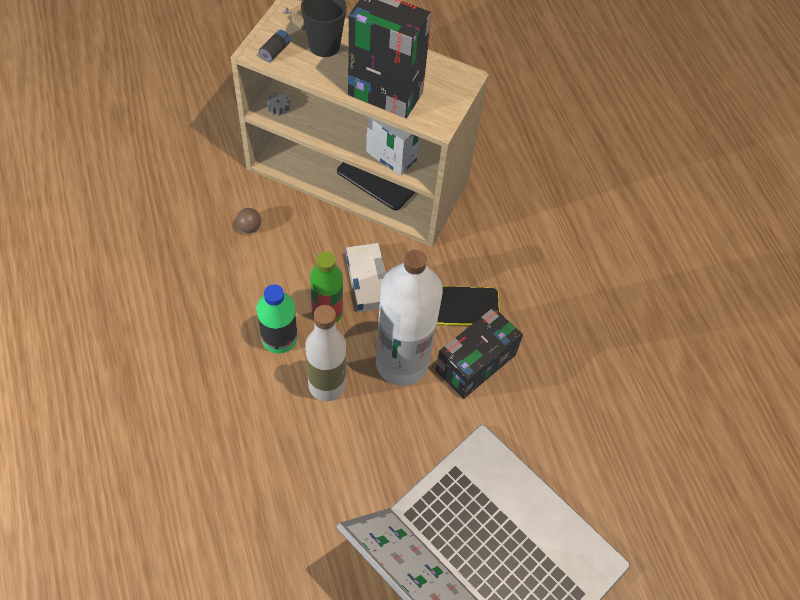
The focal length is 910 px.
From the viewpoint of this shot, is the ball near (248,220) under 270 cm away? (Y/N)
Y
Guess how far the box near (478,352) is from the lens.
around 143 cm
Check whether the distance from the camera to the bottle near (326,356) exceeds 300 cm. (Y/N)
N
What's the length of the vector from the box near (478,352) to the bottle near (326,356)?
around 25 cm
